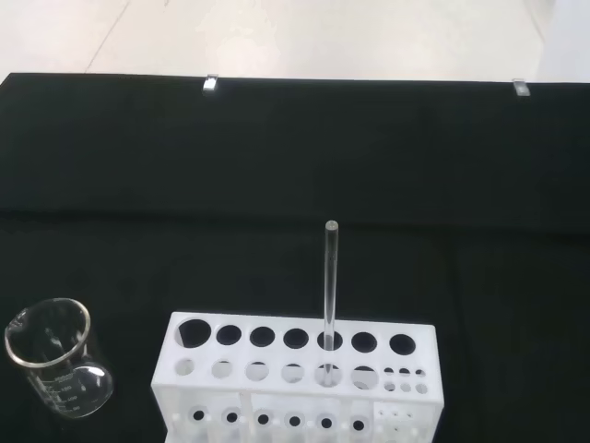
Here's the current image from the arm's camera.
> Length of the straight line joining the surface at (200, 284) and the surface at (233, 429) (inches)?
Roughly 7.0 inches.
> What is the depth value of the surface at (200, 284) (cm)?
It's about 62.7 centimetres away.
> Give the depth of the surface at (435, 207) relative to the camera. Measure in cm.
Approximately 71.2 centimetres.
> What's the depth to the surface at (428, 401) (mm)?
429 millimetres, roughly.
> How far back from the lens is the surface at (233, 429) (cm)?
The depth is 50.2 centimetres.
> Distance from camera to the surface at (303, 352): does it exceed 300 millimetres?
yes
